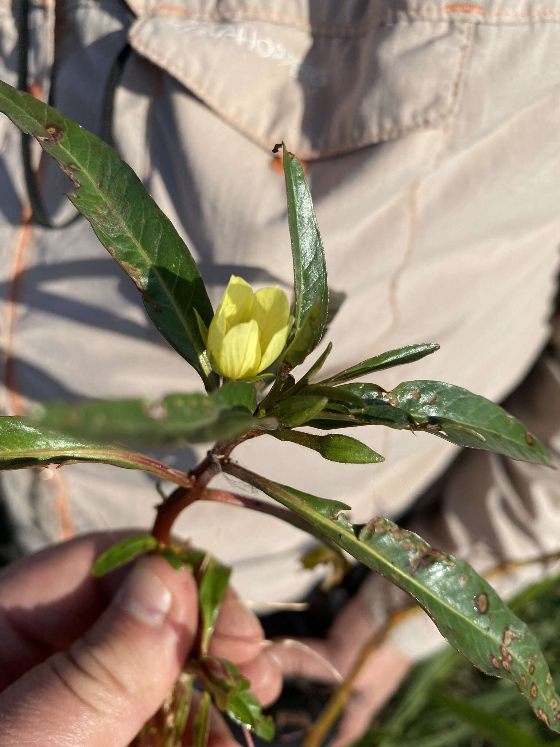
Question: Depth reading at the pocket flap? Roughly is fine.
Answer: approximately 27 centimetres

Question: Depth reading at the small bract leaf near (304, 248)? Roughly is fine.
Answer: approximately 19 centimetres

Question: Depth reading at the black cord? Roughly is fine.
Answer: approximately 27 centimetres

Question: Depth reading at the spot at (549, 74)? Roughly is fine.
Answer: approximately 25 centimetres

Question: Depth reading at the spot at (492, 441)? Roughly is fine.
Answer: approximately 18 centimetres

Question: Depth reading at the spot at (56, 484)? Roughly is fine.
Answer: approximately 36 centimetres

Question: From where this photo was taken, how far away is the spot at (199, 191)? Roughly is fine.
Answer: approximately 27 centimetres

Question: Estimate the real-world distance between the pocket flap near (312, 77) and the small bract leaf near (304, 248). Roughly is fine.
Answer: approximately 11 centimetres

